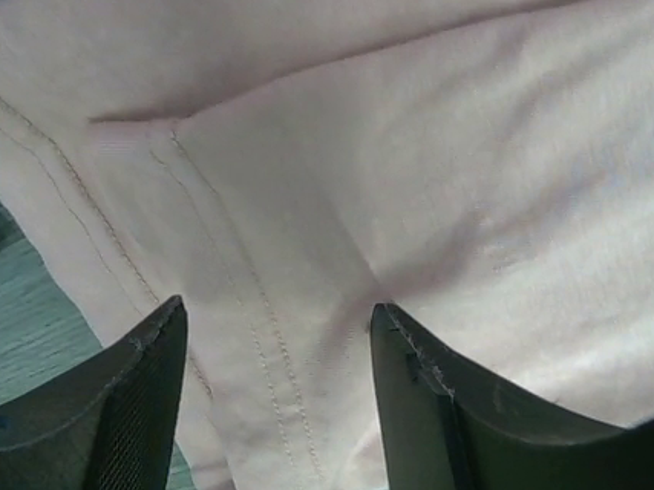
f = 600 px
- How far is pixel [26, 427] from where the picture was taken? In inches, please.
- 2.8 in
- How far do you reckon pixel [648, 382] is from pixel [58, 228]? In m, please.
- 0.164 m
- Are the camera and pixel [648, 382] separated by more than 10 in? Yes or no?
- no
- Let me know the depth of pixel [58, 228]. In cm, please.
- 15.9 cm
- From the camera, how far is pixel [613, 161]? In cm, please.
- 13.2 cm
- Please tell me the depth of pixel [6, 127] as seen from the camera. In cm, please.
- 14.2 cm
